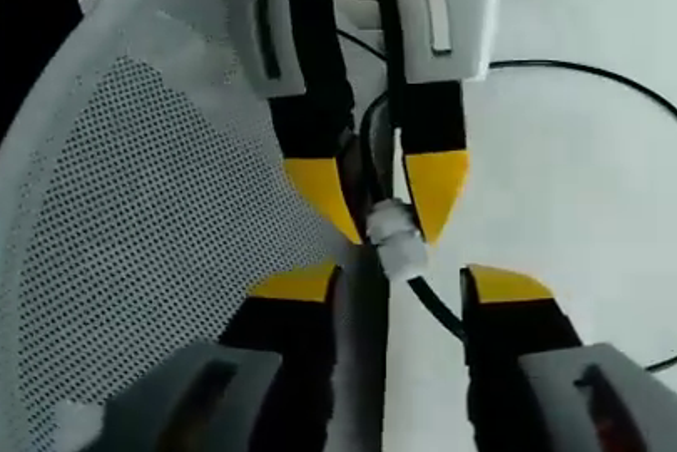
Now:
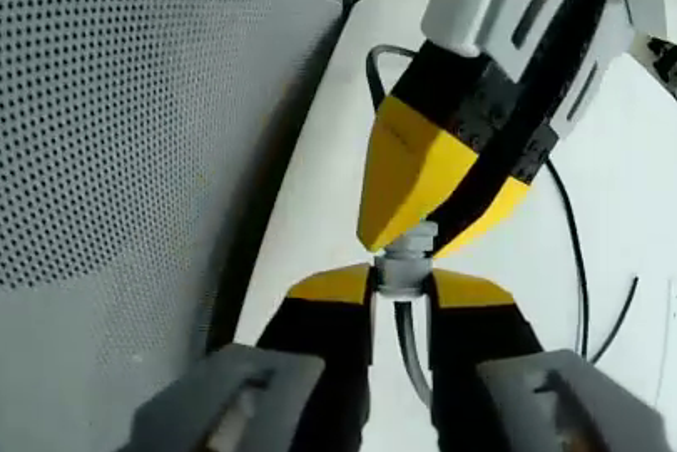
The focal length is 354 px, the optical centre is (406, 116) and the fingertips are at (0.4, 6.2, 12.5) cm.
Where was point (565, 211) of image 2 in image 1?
out of view
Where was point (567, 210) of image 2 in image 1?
out of view
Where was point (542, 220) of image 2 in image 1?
[658, 143]
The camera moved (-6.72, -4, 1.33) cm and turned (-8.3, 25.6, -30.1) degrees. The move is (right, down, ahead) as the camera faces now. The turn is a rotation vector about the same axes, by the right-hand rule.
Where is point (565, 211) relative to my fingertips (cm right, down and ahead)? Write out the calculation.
Same point in image 1: out of view, so can't triangulate
Estimated depth ≈ 33.4 cm
Right of the camera ≈ 16.7 cm
Down from the camera ≈ 9.9 cm
Offset = (right, down, depth) - fingertips = (16.7, 9.9, 33.4) - (0.4, 6.2, 12.5) = (16.3, 3.7, 20.9) cm
Is that point where the fingertips would close? no
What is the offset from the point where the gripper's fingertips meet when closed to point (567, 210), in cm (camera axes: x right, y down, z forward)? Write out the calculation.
Same point in image 1: out of view, so can't triangulate
Estimated depth ≈ 33.5 cm
Right of the camera ≈ 16.9 cm
Down from the camera ≈ 9.8 cm
Offset = (right, down, depth) - fingertips = (16.9, 9.8, 33.5) - (0.4, 6.2, 12.5) = (16.5, 3.6, 21.0) cm
Is that point where the fingertips would close? no
